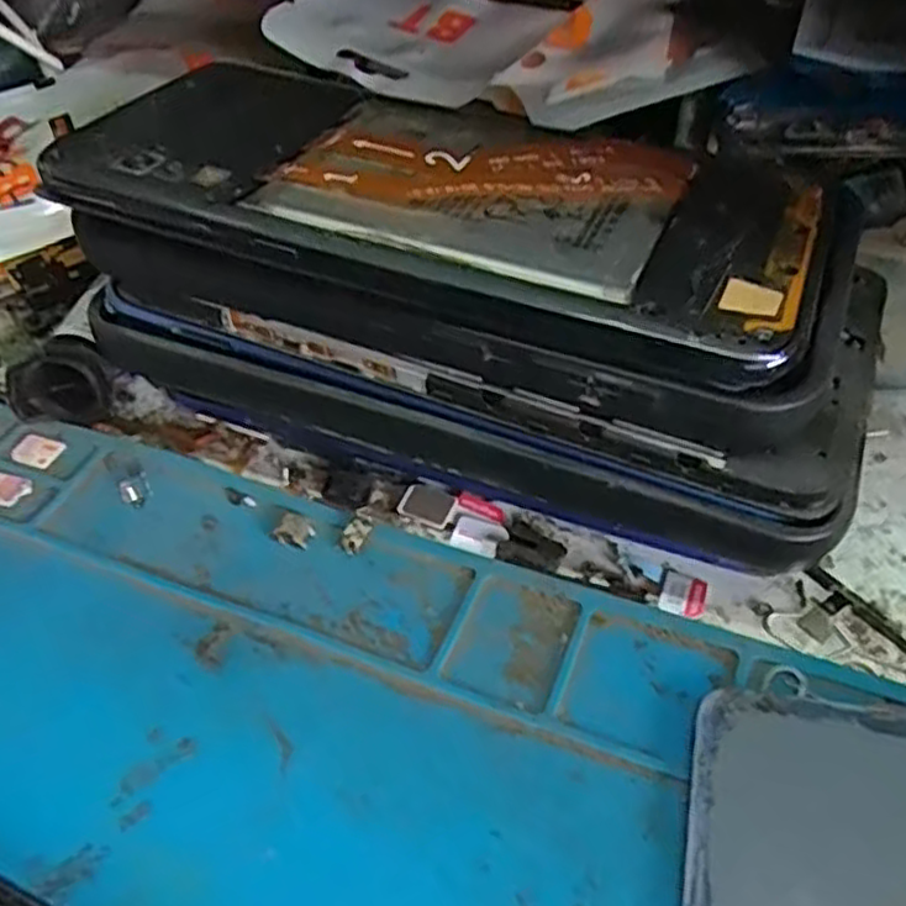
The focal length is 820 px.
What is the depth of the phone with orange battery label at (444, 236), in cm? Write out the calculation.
Opposite edges: (45, 149), (818, 303)
Actual size ≈ 16.0 cm
Apparent size = √((818 - 45)² + (303 - 149)²) = 788 px
Distance from the camera = focal length · actual size / apparent size = 820 · 16.0 / 788 = 16.6 cm
